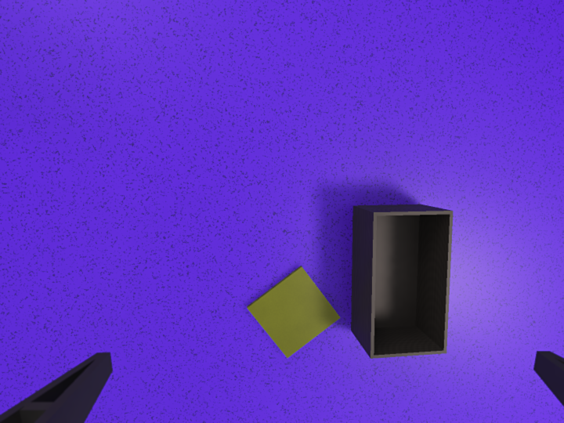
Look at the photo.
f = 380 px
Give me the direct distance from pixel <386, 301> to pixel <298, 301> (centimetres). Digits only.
7.4

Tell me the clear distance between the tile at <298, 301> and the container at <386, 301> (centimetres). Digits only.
1.0

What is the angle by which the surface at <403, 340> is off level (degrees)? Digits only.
90

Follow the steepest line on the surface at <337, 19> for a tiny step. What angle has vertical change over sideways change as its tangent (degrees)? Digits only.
0

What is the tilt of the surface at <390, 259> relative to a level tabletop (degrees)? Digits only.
0

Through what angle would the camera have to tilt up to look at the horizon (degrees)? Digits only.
80

